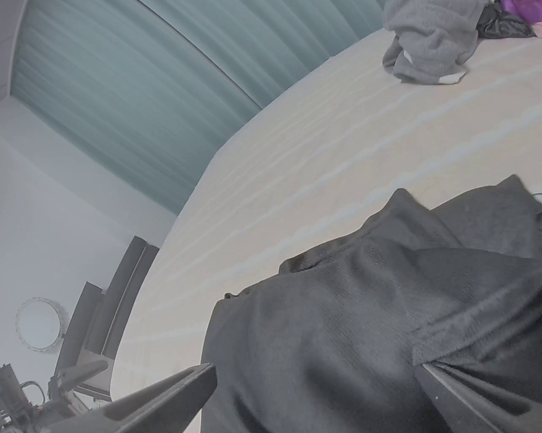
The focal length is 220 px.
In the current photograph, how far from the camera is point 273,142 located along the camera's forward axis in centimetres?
55.0

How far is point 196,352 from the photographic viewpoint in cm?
25.1

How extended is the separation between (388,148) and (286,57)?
1386mm

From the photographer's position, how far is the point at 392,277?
0.105 metres

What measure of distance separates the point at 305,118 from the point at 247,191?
224 millimetres

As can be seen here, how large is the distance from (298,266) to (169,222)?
101.38 inches

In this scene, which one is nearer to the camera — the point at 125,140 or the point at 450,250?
the point at 450,250

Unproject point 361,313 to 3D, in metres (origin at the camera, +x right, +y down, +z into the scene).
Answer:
(0.049, 0.052, 0.105)

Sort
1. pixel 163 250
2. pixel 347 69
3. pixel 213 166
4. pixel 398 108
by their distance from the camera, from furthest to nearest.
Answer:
pixel 213 166 > pixel 163 250 > pixel 347 69 > pixel 398 108

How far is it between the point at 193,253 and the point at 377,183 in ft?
1.385

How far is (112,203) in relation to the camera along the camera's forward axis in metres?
2.092

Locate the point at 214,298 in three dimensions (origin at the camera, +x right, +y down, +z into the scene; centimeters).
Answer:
(-8.3, 11.2, 29.6)

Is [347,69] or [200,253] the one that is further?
[347,69]

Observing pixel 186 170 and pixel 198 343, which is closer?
pixel 198 343

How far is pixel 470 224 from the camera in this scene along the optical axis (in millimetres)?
95

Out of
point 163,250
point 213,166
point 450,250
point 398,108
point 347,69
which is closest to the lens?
point 450,250

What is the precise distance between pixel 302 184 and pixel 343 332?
0.222m

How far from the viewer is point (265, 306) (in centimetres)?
16.0

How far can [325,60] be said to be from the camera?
1212 millimetres

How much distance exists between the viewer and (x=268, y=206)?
0.336 metres

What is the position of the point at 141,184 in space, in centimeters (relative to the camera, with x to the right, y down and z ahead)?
(-138.5, -37.7, 225.9)

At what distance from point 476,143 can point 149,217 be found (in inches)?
104.58

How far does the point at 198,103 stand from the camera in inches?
61.98
